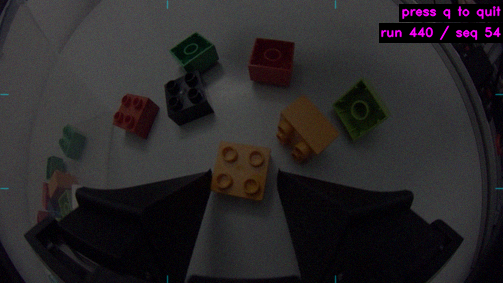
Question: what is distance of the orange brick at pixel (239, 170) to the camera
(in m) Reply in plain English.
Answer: In this image, the depth of the orange brick at pixel (239, 170) is roughly 0.104m.

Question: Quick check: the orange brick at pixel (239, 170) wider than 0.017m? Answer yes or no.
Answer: yes

